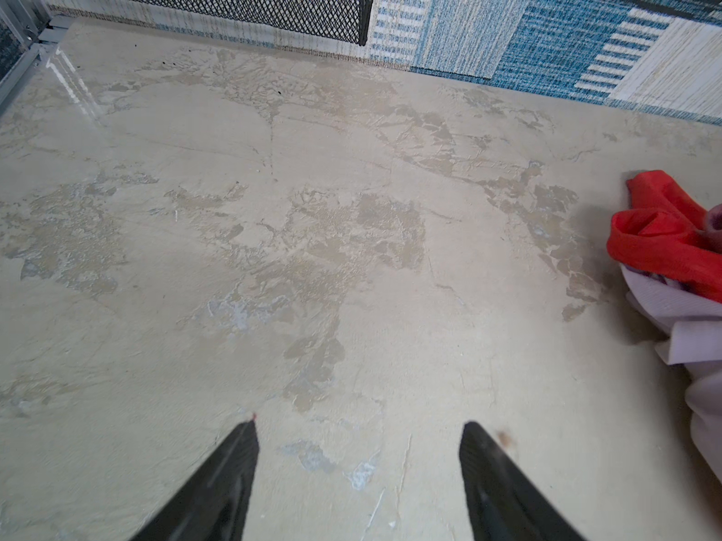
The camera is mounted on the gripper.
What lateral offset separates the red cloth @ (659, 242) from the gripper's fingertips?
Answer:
right by 26.9cm
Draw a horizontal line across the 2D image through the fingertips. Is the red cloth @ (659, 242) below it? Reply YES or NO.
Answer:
NO
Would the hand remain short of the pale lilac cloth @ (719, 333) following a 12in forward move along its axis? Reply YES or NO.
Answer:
NO
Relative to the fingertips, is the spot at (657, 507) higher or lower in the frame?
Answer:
lower
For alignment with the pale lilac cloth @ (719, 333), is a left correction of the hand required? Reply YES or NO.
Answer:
NO
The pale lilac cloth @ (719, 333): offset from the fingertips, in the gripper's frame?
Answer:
right by 28.9cm, then down by 6.7cm, then forward by 13.0cm
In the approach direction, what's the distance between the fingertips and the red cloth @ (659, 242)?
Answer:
18.6cm
